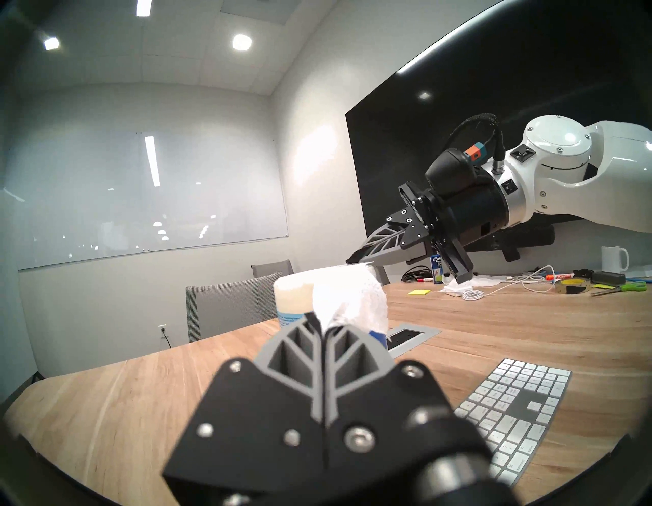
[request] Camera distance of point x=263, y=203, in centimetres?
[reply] Depth: 287.4 centimetres.
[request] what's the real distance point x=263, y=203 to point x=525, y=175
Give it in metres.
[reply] They're about 2.847 metres apart.
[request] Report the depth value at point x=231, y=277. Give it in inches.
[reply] I'd say 102.9 inches.
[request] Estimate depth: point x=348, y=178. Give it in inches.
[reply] I'd say 76.9 inches.
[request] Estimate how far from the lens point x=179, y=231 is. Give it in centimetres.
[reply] 237.5 centimetres, roughly.
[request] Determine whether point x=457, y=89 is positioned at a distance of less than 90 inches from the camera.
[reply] Yes.
